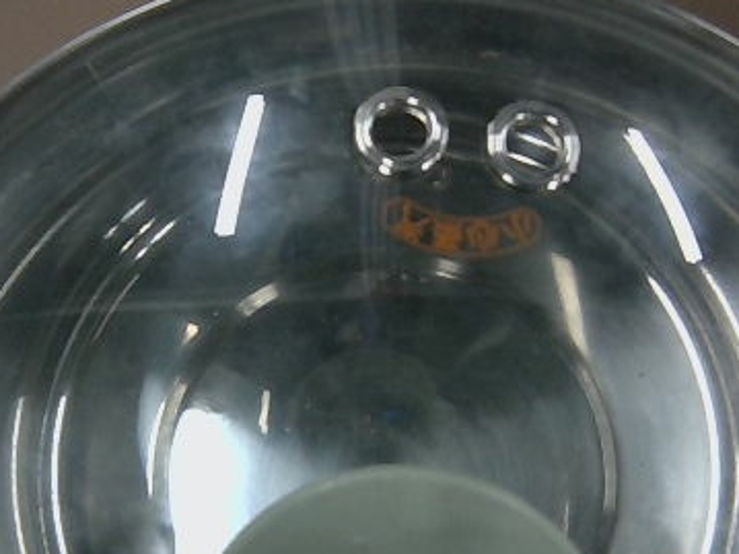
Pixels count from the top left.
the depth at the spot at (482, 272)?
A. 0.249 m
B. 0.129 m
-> A. 0.249 m
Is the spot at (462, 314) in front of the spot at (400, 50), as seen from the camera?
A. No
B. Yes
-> A. No
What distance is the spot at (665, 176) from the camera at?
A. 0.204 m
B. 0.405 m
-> A. 0.204 m
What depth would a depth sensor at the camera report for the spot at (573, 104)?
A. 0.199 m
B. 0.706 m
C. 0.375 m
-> A. 0.199 m
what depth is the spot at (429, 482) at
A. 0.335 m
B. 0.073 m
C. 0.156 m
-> C. 0.156 m
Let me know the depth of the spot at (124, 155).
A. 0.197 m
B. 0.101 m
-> A. 0.197 m
